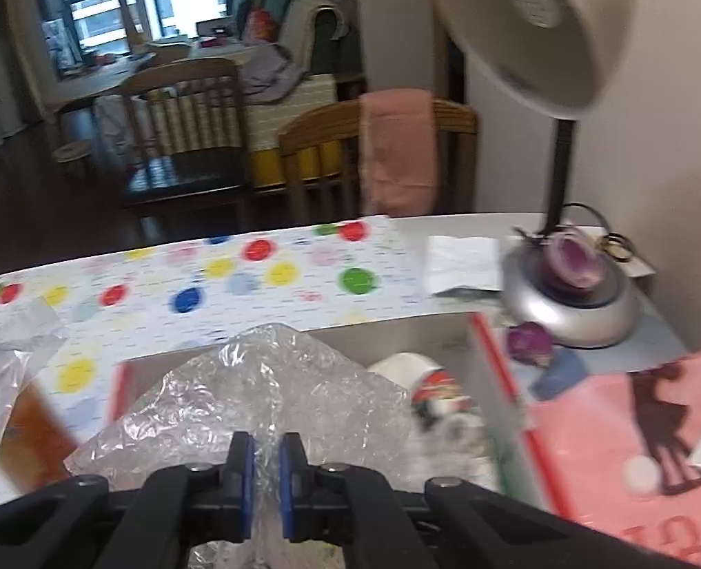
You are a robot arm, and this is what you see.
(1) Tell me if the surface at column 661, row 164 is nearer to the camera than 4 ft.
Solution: Yes.
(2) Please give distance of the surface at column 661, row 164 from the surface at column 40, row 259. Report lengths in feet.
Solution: 8.0 ft.
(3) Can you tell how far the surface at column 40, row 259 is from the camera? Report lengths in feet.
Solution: 7.0 ft.
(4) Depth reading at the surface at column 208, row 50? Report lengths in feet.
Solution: 11.6 ft.
